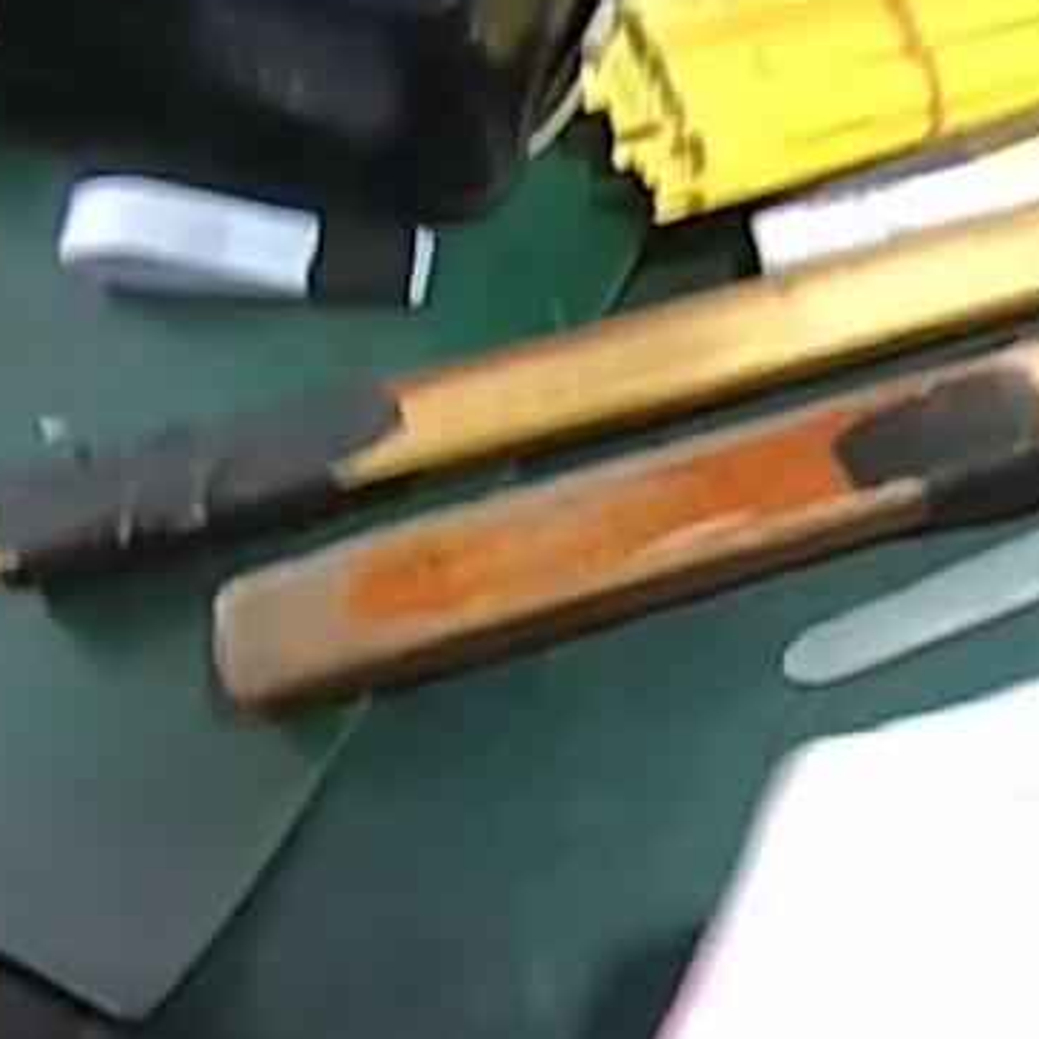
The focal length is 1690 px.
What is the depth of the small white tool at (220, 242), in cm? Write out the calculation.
Opposite edges: (60, 223), (429, 285)
Real span across the line of sight ~ 8.7 cm
Span in the image = sqrt((429 - 60)**2 + (285 - 223)**2) = 374 px
Distance = focal length * real span / span in the image = 1690 * 8.7 / 374 = 39.3 cm
